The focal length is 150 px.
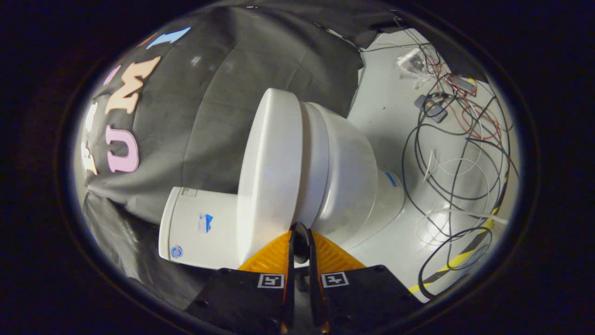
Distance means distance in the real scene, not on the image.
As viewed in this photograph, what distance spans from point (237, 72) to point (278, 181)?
2.216 feet

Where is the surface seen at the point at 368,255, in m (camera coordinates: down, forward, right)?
(0.327, 0.419, 0.233)

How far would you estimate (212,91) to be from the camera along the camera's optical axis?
1.585ft

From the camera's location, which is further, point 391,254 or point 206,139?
point 206,139

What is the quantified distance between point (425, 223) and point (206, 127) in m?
0.891

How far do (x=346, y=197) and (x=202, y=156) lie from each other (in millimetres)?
685

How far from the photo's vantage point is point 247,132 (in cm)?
62.7

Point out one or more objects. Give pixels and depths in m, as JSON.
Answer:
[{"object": "pale floor", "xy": [390, 107], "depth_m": 0.449}, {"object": "toilet lid", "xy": [269, 171], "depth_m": 0.121}, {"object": "tank", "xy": [199, 228], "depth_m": 0.367}]

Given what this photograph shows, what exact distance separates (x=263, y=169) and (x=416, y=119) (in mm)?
506

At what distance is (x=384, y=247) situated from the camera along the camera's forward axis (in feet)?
1.249

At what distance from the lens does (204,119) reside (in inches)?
20.86

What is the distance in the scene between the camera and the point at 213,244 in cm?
34.7

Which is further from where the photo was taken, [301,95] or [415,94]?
[301,95]

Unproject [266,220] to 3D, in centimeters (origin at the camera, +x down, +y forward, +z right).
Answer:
(4.9, 12.9, -3.2)

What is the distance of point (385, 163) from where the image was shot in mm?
460

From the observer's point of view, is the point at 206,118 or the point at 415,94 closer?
the point at 415,94

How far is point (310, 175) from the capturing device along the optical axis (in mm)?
141

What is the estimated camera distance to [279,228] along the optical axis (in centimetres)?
13.4
